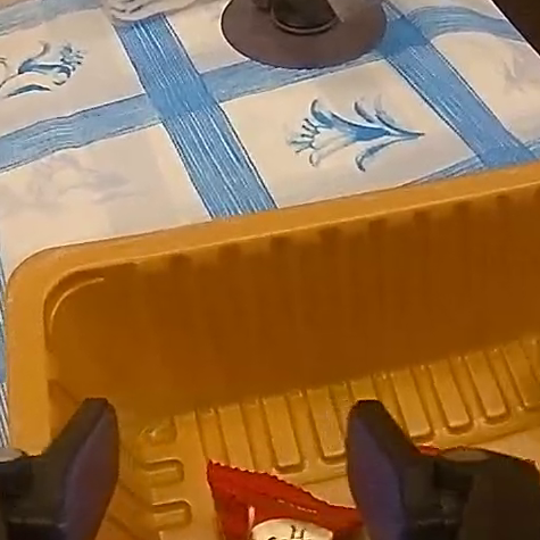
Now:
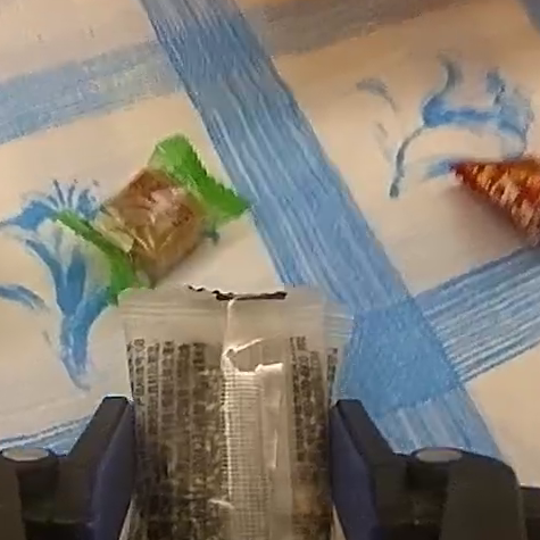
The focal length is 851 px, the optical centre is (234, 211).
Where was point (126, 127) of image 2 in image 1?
out of view
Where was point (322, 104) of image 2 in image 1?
out of view
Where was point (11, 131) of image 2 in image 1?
out of view
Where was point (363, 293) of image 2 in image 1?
out of view
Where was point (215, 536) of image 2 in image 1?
out of view
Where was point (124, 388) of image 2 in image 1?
out of view
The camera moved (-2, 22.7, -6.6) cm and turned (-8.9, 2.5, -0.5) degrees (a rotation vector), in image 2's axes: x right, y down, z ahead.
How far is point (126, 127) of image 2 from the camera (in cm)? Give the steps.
In image 1: out of view, so can't triangulate
Estimated depth ≈ 24.5 cm
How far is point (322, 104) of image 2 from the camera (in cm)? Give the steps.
In image 1: out of view, so can't triangulate
Estimated depth ≈ 24.8 cm
